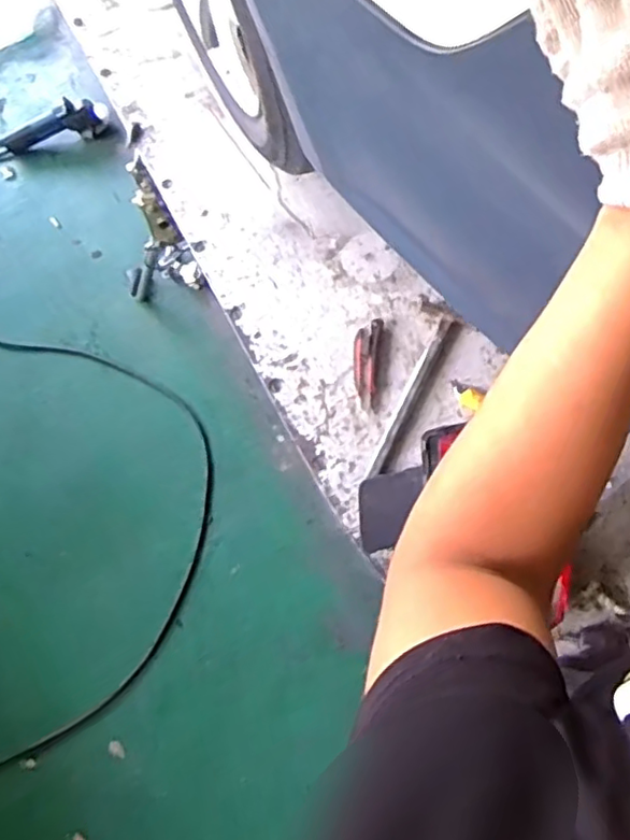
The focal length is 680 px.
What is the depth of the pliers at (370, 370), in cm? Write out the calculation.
Opposite edges: (374, 318), (363, 411)
True size across the line of sight ≈ 15.1 cm
Apparent size = √((374 − 363)² + (411 − 318)²) = 94 px
Distance from the camera = focal length × true size / apparent size = 680 × 15.1 / 94 = 109.2 cm
